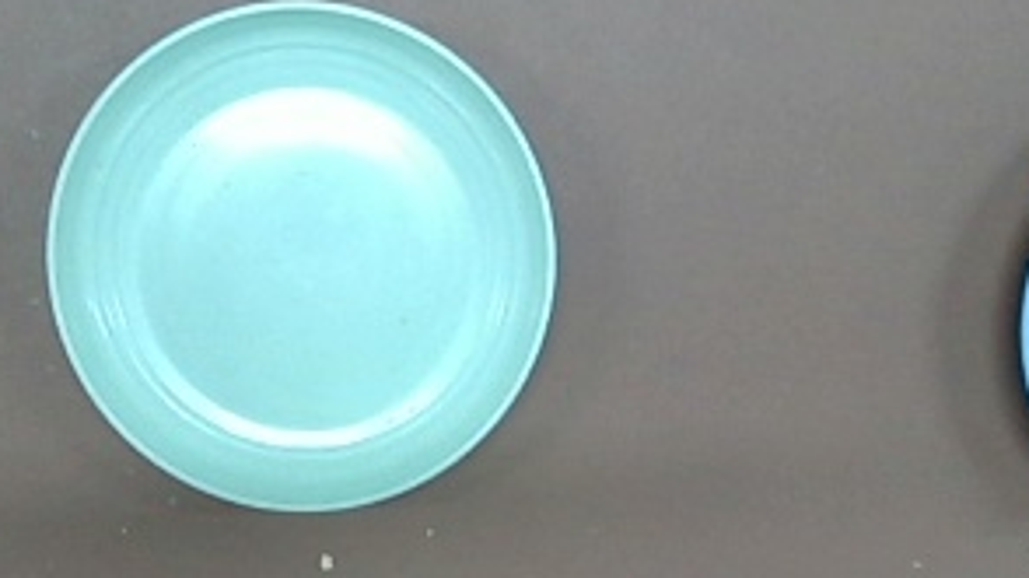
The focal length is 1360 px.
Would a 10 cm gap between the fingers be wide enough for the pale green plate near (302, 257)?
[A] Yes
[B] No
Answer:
[B]
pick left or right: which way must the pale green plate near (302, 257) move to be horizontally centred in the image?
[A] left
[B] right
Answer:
[B]
